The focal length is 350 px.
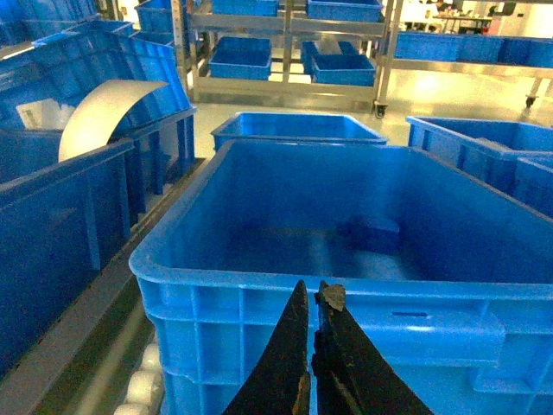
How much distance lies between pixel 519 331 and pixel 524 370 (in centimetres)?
4.0

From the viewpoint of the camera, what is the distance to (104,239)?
1.611ft

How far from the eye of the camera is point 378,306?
7.64 inches

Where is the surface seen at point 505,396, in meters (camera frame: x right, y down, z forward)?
(0.143, 0.119, 0.227)

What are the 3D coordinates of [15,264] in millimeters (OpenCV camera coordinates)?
(-251, 46, 322)

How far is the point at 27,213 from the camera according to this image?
332mm

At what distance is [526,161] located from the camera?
542 millimetres

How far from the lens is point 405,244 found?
0.583m

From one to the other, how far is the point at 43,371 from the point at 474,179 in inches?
19.19

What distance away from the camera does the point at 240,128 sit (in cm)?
96.3

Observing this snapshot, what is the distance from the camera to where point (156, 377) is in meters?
0.335

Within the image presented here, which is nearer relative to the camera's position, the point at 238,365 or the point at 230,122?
the point at 238,365

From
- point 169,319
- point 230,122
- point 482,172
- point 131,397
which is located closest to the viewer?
point 169,319

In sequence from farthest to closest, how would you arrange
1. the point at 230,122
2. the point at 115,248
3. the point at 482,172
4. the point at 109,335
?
the point at 230,122 → the point at 482,172 → the point at 115,248 → the point at 109,335

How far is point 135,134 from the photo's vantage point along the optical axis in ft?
1.921

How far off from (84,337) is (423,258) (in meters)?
0.448

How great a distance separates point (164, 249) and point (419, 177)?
0.438 m

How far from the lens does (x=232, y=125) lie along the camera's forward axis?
2.730ft

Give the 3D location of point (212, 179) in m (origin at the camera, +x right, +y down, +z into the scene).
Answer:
(-0.080, -0.039, 0.382)

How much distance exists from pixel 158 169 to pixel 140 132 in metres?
0.126

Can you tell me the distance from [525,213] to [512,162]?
0.310 metres

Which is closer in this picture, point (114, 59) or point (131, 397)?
point (131, 397)

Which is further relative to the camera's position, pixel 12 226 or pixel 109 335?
pixel 109 335
